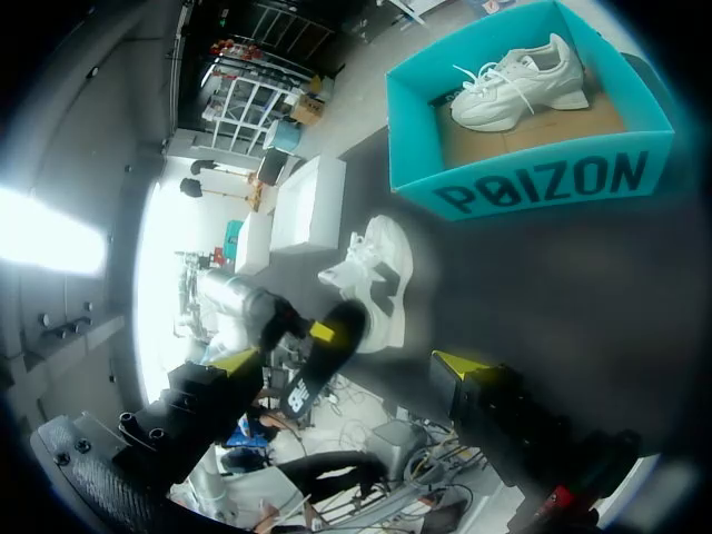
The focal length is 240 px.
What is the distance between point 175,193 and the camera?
140.70 inches

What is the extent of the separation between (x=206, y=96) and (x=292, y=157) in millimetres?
3848

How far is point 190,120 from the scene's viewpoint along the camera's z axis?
3.434 m

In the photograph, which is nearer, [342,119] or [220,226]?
[342,119]

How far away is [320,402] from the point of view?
210.2 cm

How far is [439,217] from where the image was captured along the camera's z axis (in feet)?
1.385

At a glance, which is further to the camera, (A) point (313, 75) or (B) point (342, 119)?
(A) point (313, 75)

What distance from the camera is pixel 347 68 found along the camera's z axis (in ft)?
8.110

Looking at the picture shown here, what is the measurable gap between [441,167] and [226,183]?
4872mm

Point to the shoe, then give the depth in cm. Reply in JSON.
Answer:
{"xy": [377, 268], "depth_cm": 45.2}

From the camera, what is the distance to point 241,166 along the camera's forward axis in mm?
4240

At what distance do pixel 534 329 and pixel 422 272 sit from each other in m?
0.244

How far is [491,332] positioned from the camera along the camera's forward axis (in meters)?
0.316

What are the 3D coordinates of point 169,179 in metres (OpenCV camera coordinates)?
(-3.646, -1.804, 3.498)

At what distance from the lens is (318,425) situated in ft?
6.913

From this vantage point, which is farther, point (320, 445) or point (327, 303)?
point (320, 445)

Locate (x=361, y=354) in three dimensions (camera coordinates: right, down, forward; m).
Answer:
(0.030, 0.217, 0.566)

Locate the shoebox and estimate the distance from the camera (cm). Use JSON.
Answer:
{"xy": [534, 184], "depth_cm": 20.5}

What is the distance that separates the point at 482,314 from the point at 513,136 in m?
0.314
